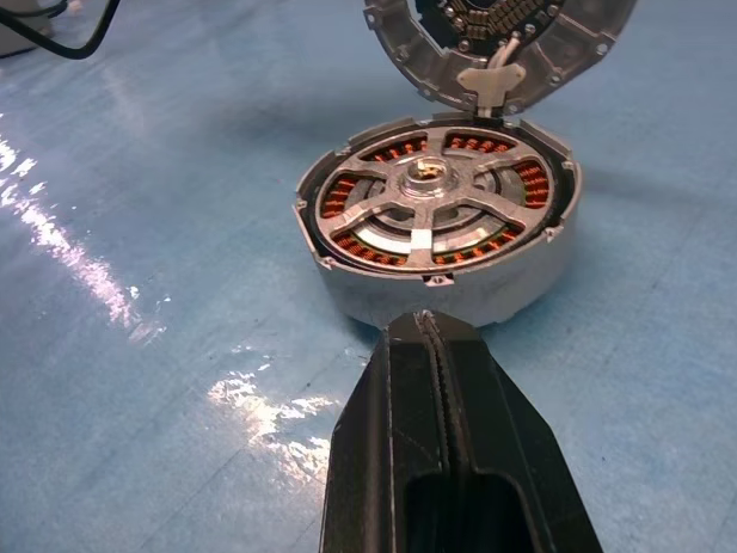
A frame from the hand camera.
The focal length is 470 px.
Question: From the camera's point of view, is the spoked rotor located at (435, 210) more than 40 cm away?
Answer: No

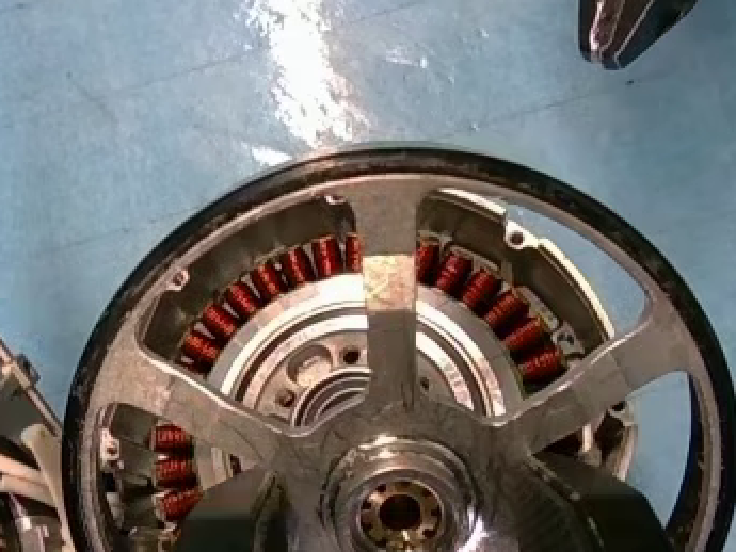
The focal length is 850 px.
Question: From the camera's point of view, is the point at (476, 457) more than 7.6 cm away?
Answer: Yes

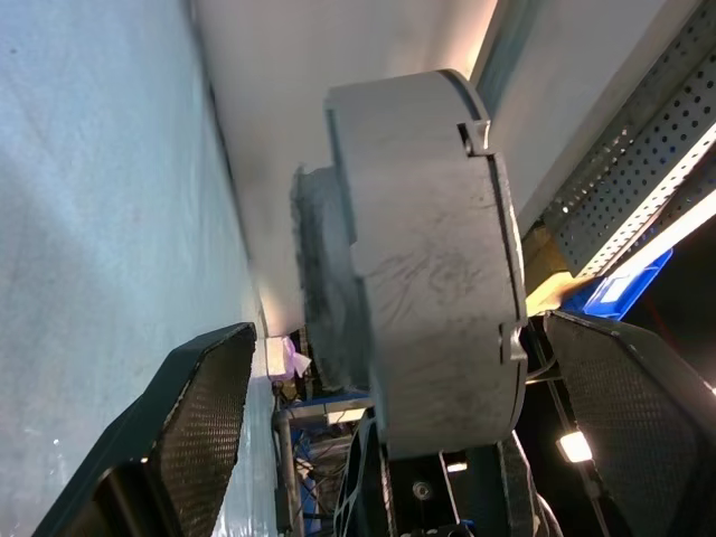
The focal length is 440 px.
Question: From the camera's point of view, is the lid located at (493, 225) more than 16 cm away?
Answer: No

